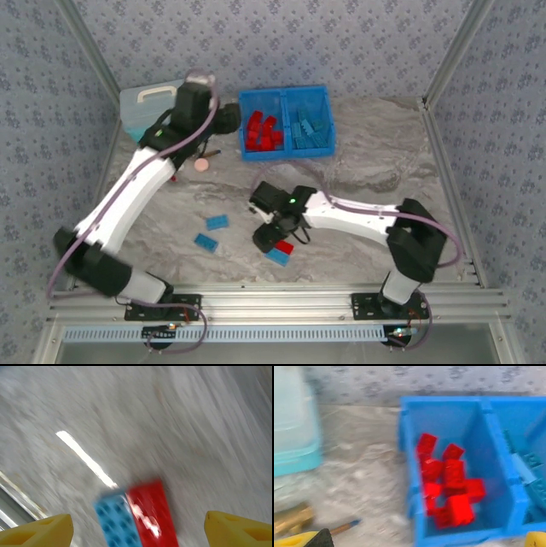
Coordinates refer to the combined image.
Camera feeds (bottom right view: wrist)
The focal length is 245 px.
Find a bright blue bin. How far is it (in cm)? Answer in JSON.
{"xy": [456, 540], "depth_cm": 35.4}
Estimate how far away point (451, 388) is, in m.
0.54
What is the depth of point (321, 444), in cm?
46.8
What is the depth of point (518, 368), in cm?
50.6
